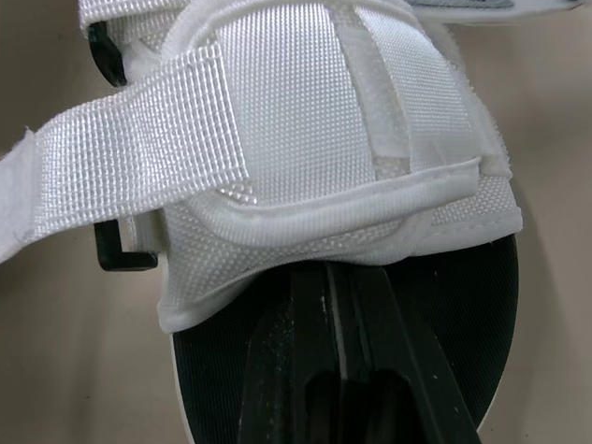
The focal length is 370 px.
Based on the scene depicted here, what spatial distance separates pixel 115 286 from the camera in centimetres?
9.9

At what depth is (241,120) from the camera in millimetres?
68

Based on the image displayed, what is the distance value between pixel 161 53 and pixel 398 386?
77 millimetres

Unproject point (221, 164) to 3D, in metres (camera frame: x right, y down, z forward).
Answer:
(-0.014, -0.010, 0.066)

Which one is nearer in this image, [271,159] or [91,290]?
[271,159]

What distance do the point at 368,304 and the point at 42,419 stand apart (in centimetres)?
8.6

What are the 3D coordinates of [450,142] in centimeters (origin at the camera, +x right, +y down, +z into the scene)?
(3.2, -1.7, 7.6)

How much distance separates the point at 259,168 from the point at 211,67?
2.2 centimetres

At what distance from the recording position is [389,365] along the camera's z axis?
55mm

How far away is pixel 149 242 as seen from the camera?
0.077 metres

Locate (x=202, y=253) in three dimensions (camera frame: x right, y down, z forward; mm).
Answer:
(-18, 6, 71)

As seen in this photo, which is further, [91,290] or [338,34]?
[91,290]

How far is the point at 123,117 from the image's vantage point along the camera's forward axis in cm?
7.0

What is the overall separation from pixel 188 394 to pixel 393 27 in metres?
0.096

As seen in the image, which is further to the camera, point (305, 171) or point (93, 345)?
point (93, 345)

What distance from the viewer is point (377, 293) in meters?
0.065

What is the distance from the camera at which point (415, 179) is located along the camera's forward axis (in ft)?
0.221

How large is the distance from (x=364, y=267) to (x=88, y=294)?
0.249 feet

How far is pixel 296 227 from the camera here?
0.064 m

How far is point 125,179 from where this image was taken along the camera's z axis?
0.222 ft
